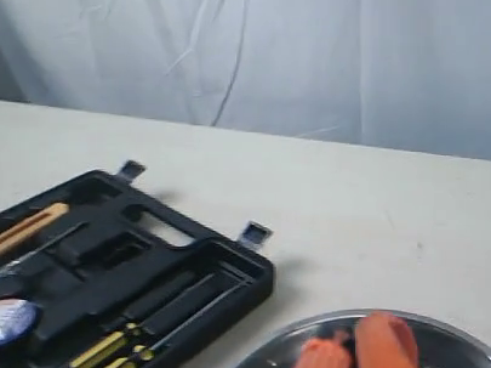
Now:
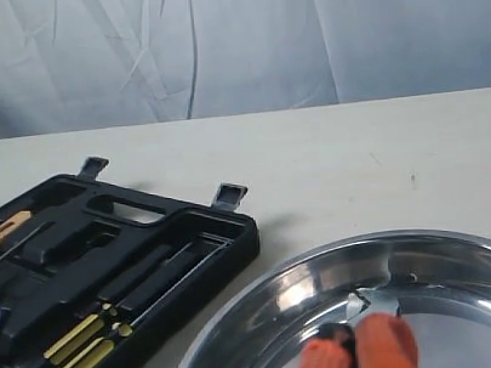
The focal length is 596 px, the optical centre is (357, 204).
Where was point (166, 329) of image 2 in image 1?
[181, 358]
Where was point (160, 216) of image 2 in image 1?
[187, 240]
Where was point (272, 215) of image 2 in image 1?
[287, 255]
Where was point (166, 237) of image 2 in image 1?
[192, 263]
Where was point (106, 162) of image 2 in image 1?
[143, 168]
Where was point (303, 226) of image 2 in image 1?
[314, 274]
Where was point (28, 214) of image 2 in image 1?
[64, 207]
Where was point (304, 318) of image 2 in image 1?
out of view
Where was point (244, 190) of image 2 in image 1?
[269, 233]
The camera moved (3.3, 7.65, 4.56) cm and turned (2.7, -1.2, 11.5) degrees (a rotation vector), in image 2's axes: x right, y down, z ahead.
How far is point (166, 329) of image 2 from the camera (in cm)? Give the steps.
Match in image 1: (181, 358)
Lens distortion: small
Corrected for the turn = (181, 358) rotated by (-2.7, 1.2, -11.5) degrees = (229, 419)
Shift in y = 419 - 329 = 90 px
Pixels from centre = 419 - 204 = 215 px
Depth = (focal length * move down - pixels from centre * move ahead) / shift = (596 * 7.65 - 215 * 4.56) / 90 = (4559.4 - 980.4) / 90 = 3579 / 90 = 39.8 cm
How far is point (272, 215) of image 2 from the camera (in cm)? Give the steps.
Match in image 1: (287, 255)
Lens distortion: small
Corrected for the turn = (287, 255) rotated by (-2.7, 1.2, -11.5) degrees = (314, 295)
Shift in y = 295 - 215 = 80 px
Pixels from centre = 295 - 204 = 91 px
Depth = (focal length * move down - pixels from centre * move ahead) / shift = (596 * 7.65 - 91 * 4.56) / 80 = (4559.4 - 414.96) / 80 = 4144.44 / 80 = 51.8 cm
